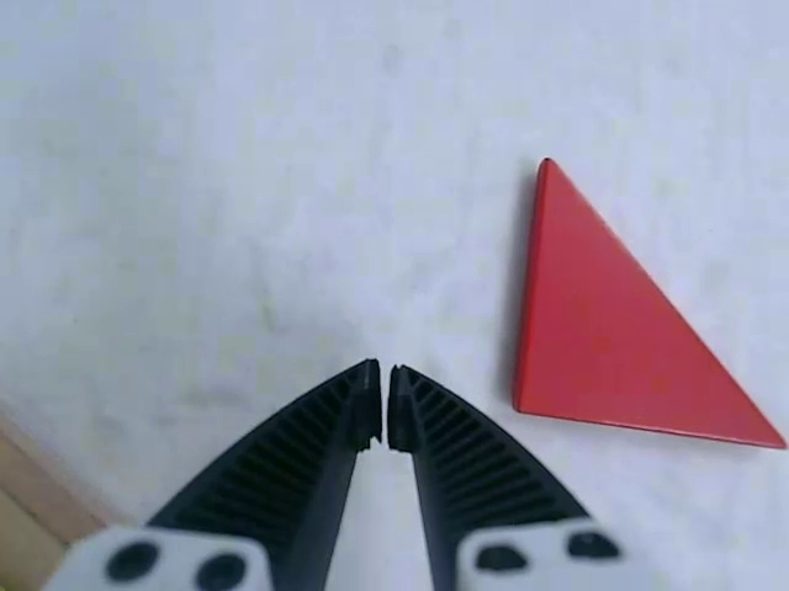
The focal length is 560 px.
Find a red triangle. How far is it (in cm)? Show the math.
Location: (610, 331)
Edge pixels: (529, 414), (668, 300)
Apparent size = √((668 − 529)² + (414 − 300)²) = 180 px
Actual size ≈ 4.8 cm
Distance from the camera = focal length × actual size / apparent size = 560 × 4.8 / 180 = 14.9 cm
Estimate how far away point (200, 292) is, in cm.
15.7
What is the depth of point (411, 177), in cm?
15.7
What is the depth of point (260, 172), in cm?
15.9
